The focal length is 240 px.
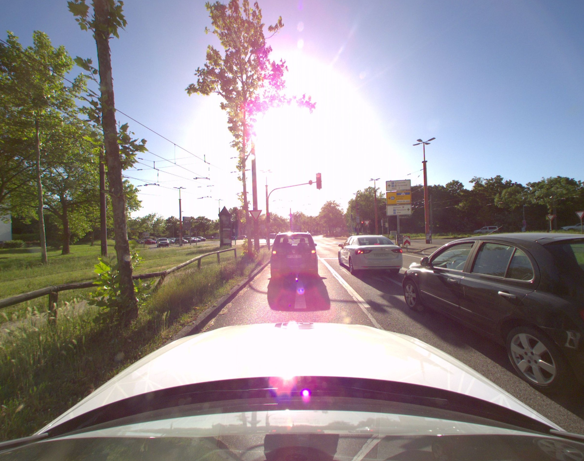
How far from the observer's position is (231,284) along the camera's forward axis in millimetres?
6588

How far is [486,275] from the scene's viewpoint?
9.79ft

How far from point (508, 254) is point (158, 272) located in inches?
242

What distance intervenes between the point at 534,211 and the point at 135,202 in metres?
81.1

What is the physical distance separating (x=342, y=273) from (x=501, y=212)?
72.9 metres

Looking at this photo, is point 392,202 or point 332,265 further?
point 392,202

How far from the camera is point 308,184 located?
17.2m

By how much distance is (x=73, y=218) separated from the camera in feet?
104

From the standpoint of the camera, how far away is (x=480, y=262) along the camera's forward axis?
11.1 feet

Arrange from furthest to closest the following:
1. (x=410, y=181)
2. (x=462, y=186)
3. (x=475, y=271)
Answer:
(x=462, y=186) → (x=410, y=181) → (x=475, y=271)

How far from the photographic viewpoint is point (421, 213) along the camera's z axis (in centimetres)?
6322

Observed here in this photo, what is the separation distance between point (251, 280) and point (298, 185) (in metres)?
11.1

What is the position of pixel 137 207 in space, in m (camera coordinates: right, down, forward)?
(-19.51, -2.90, 29.79)

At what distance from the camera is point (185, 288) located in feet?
17.5

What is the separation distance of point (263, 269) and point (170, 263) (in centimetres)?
635

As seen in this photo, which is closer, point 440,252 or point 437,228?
point 440,252

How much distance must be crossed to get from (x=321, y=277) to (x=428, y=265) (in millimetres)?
4468

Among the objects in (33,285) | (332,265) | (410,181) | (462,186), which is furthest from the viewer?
(462,186)

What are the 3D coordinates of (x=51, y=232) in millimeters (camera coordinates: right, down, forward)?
(-36358, 377, 35495)

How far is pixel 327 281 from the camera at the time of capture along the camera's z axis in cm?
759

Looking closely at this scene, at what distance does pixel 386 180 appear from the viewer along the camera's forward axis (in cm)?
2239

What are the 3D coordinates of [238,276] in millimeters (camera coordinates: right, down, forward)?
(-1763, 1503, 7789)

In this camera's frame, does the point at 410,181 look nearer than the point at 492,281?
No
